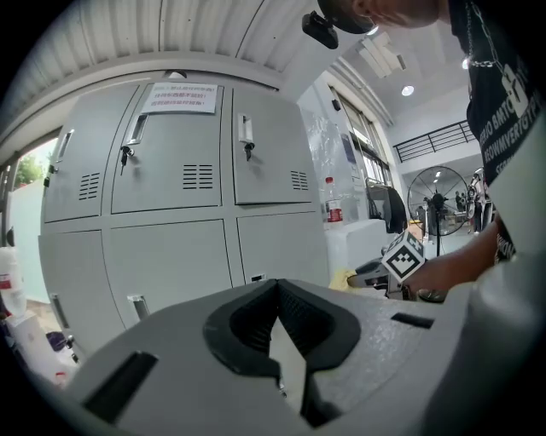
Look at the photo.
how far is it the spot at pixel <163, 260> to the spot at pixel <323, 216>
Report lengths in cm. 56.4cm
how far is it the spot at pixel <214, 152> to the spot at pixel <264, 123>
Report lengths in cm. 19.6cm
how far is it the spot at pixel <349, 197> to the spot at pixel <307, 116>
Report lengths in cm. 52.2cm
Check: the spot at pixel <323, 216> nearer than 41cm to camera? Return a boolean. False
